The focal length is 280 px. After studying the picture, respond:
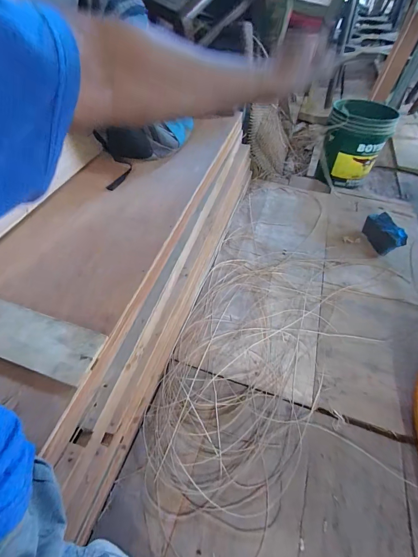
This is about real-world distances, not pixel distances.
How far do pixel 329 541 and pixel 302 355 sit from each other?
395 mm

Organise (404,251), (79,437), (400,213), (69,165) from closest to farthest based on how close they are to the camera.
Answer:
1. (79,437)
2. (69,165)
3. (404,251)
4. (400,213)

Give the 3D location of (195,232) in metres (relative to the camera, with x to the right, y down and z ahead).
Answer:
(-0.040, -0.133, 0.804)

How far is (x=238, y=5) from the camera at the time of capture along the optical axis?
3.978 feet

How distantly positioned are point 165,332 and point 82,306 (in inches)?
8.09

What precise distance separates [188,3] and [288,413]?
1.407 metres

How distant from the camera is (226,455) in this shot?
63.8 centimetres

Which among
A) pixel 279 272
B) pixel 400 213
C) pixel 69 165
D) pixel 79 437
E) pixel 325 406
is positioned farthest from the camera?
pixel 400 213

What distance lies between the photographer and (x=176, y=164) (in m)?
0.878

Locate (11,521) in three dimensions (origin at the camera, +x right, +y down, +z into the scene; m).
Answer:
(-0.183, 0.226, 0.257)

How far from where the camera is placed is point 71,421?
1.453 ft

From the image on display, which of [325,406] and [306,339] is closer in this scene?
[325,406]

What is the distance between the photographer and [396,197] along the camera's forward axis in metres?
1.353

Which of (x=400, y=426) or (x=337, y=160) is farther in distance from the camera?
(x=337, y=160)

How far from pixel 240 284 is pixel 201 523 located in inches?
25.09

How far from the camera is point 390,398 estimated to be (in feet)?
2.471

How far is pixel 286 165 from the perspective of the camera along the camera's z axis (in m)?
1.596

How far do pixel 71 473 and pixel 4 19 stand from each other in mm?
533

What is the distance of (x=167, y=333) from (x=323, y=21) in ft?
7.414

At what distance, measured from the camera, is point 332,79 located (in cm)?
214.5

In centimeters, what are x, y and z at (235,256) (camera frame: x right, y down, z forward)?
(9.9, -8.3, 105.1)

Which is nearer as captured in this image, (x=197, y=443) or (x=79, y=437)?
(x=79, y=437)

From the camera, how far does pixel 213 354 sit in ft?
2.587
